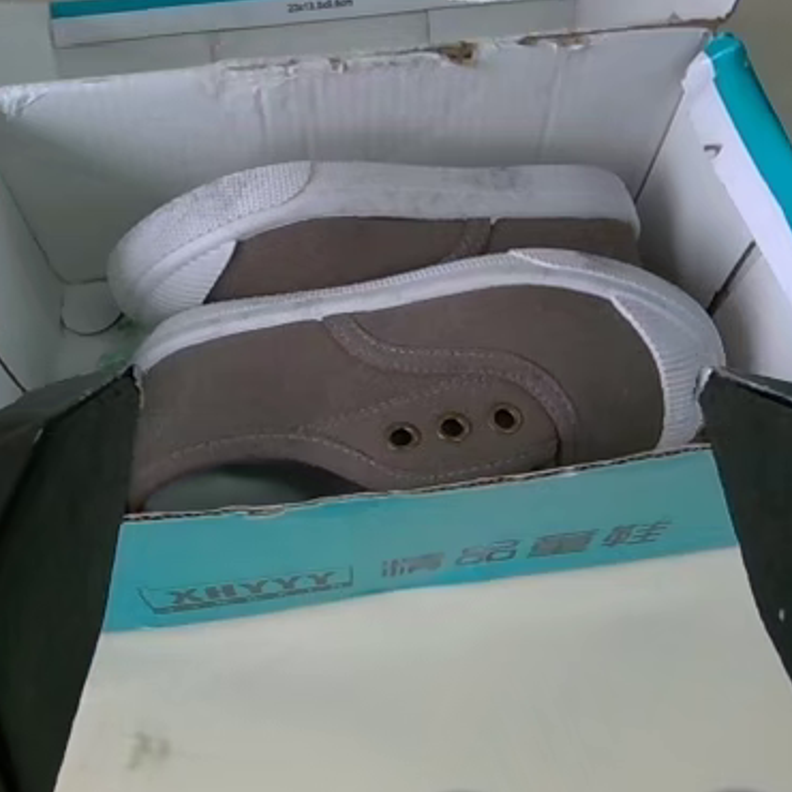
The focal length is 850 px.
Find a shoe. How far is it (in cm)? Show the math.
Location: (298, 225)
Endpoints: (109, 258), (625, 189)
Span in pixels = sqrt((625 - 109)**2 + (258 - 189)**2) = 521 px
True span ~ 13.8 cm
Depth = focal length * true span / span in pixels = 850 * 13.8 / 521 = 22.5 cm
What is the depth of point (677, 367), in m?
0.188
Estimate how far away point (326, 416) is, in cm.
18.5
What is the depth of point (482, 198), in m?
0.218
